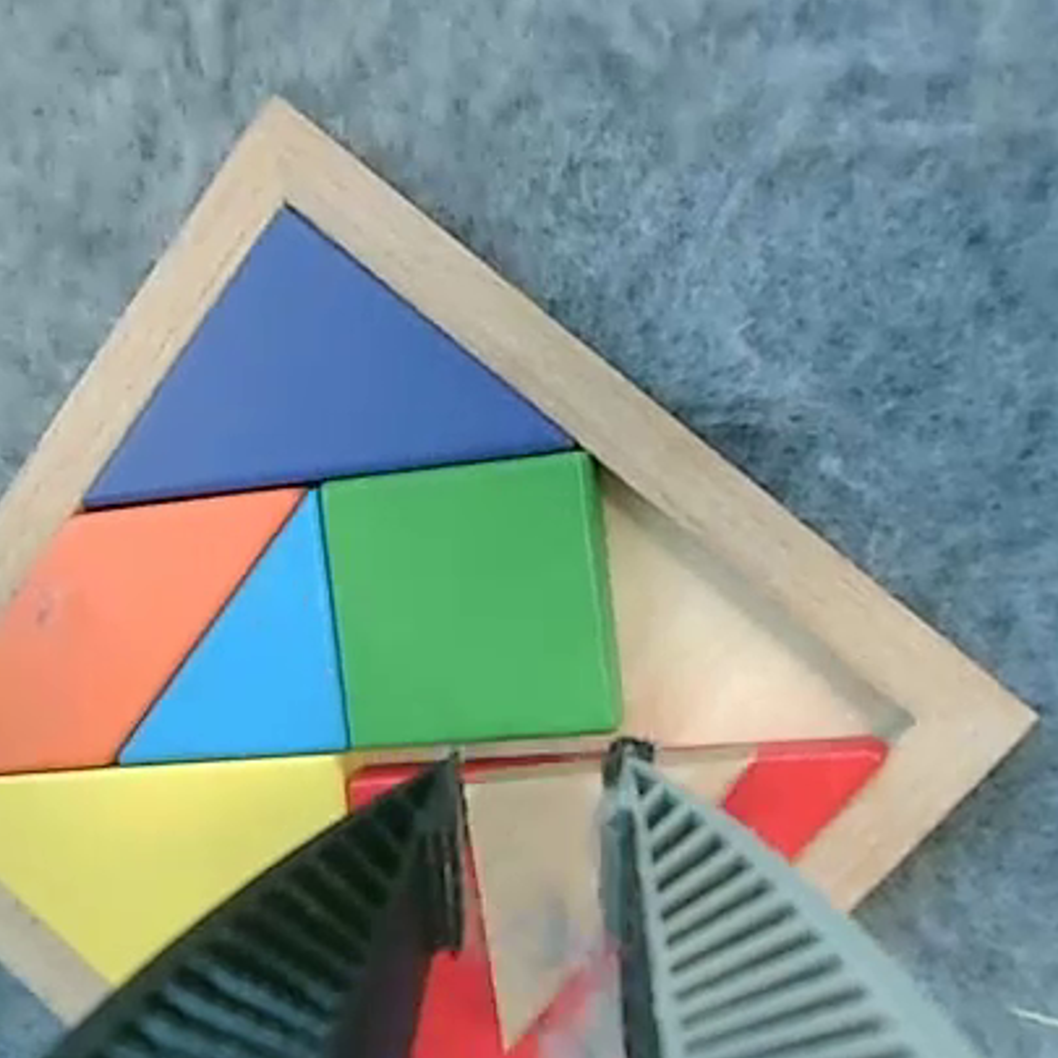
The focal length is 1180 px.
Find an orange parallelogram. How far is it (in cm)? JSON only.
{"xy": [95, 630], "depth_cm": 16.2}
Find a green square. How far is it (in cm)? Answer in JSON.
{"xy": [471, 596], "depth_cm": 14.8}
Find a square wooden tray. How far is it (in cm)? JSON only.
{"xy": [735, 513], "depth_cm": 14.2}
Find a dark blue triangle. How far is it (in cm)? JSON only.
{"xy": [312, 359], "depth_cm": 15.1}
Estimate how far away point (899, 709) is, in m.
0.142
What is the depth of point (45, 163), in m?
0.167
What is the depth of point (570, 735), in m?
0.149
